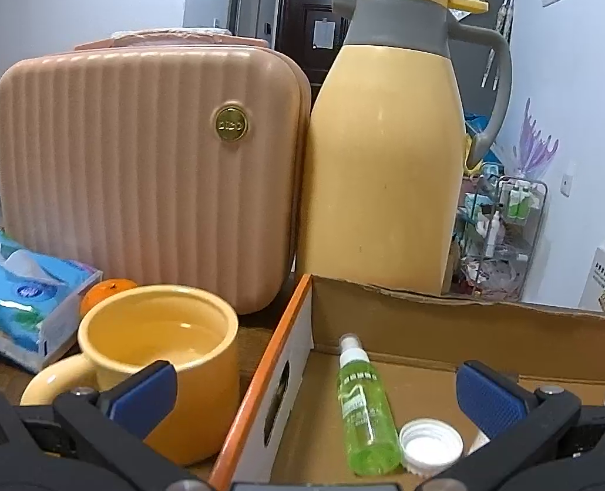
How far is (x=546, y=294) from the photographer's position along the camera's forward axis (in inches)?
63.93

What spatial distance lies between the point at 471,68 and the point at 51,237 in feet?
9.15

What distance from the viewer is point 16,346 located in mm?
273

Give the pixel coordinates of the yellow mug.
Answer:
[161, 352]

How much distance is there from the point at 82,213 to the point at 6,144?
0.369ft

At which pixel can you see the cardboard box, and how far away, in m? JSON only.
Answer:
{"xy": [484, 329], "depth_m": 0.325}

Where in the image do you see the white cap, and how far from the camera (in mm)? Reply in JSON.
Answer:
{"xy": [432, 446], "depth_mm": 240}

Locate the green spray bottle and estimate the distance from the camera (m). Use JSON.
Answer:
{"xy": [364, 411], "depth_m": 0.249}

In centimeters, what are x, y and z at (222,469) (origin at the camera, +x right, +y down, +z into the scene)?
(-3.2, 8.8, 15.4)

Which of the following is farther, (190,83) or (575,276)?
(575,276)

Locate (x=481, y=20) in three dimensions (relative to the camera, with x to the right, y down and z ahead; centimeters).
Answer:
(114.2, -146.8, 240.8)

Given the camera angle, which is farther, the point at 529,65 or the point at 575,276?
the point at 529,65

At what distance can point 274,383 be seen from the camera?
231mm

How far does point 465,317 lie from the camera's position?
0.33 meters

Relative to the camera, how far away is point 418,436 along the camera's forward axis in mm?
249

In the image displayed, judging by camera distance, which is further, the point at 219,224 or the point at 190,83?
the point at 219,224

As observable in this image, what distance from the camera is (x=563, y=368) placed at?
0.32 meters

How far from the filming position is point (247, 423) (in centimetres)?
18.3

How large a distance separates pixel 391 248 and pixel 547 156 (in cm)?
182.4

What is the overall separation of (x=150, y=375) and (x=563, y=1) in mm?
2231

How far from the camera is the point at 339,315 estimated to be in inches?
13.48
